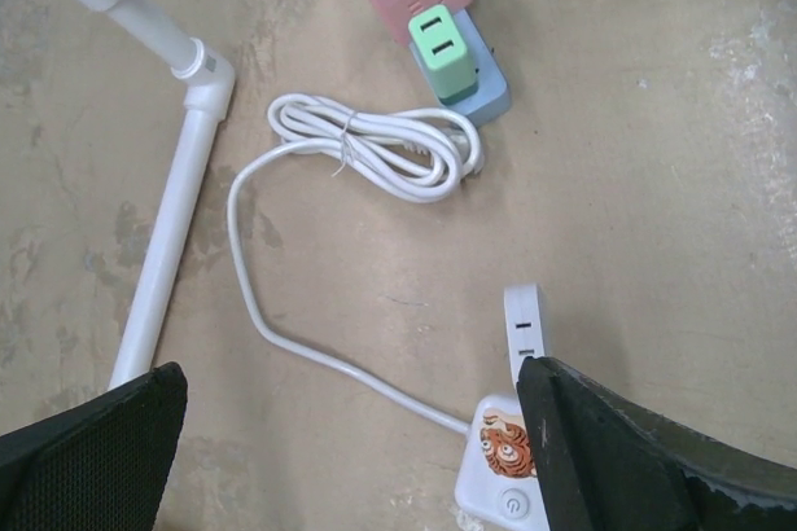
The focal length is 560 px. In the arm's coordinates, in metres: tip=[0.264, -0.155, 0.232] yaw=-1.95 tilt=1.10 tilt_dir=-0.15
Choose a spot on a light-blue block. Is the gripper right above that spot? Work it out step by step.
Light-blue block: pixel (486, 104)
Where the gripper would land: (514, 386)
Offset right in the image ≈ -0.005 m
Offset up in the image ≈ 0.175 m
Image right, in the arm's axes = (cos(yaw), sin(yaw)) = (cos(-1.95), sin(-1.95)) = (-0.370, -0.929)
Image up, in the arm's axes = (-sin(yaw), cos(yaw)) = (0.929, -0.370)
Move = offset right × image right + offset up × image up = -0.005 × (-0.370, -0.929) + 0.175 × (0.929, -0.370) = (0.164, -0.060) m
Goal = tip + move = (0.264, -0.155) + (0.164, -0.060) = (0.428, -0.215) m
Distance to move = √(0.164² + (-0.060)²) = 0.175 m
Lined up (within 0.02 m)? 0.175 ≥ 0.02, so no
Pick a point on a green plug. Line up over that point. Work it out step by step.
Green plug: pixel (441, 48)
Where the gripper would land: (514, 386)
Offset right in the image ≈ -0.021 m
Offset up in the image ≈ 0.190 m
Image right, in the arm's axes = (cos(yaw), sin(yaw)) = (cos(-1.95), sin(-1.95)) = (-0.370, -0.929)
Image up, in the arm's axes = (-sin(yaw), cos(yaw)) = (0.929, -0.370)
Move = offset right × image right + offset up × image up = -0.021 × (-0.370, -0.929) + 0.190 × (0.929, -0.370) = (0.184, -0.051) m
Goal = tip + move = (0.264, -0.155) + (0.184, -0.051) = (0.448, -0.206) m
Distance to move = √(0.184² + (-0.051)²) = 0.191 m
Lined up already (within 0.02 m)? 0.191 ≥ 0.02, so no
